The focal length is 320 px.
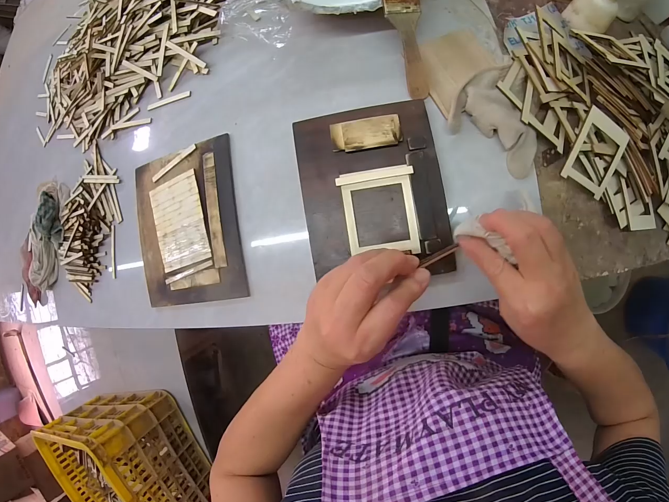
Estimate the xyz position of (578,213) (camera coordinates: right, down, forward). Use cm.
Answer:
(29.0, -4.5, 30.2)

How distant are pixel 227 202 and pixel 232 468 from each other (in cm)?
30.4

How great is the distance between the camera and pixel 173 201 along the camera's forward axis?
37.0 cm

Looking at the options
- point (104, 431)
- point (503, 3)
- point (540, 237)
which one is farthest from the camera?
point (104, 431)

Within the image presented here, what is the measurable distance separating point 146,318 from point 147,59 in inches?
14.77

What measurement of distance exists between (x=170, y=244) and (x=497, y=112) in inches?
16.11

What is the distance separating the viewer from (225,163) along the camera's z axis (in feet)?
1.171

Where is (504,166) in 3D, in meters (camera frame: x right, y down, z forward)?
(0.182, -0.092, 0.304)

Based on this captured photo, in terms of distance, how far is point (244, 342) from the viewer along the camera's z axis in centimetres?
107.6

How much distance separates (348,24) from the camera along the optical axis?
329 mm

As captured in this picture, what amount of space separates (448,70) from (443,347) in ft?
1.134

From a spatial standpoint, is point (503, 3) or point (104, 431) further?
point (104, 431)

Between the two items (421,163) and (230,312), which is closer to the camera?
(421,163)

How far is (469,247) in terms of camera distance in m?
0.237

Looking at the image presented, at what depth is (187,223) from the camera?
366 mm

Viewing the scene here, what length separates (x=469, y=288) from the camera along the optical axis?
326mm

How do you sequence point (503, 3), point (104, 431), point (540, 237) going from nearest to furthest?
point (540, 237) → point (503, 3) → point (104, 431)

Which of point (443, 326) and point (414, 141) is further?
point (443, 326)

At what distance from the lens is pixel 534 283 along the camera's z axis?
194 millimetres

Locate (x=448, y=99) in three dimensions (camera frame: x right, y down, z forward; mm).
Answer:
(123, -167, 311)

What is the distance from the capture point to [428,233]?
0.316 meters

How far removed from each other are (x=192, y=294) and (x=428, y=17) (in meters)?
0.451

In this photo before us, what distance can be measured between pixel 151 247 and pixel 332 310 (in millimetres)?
293
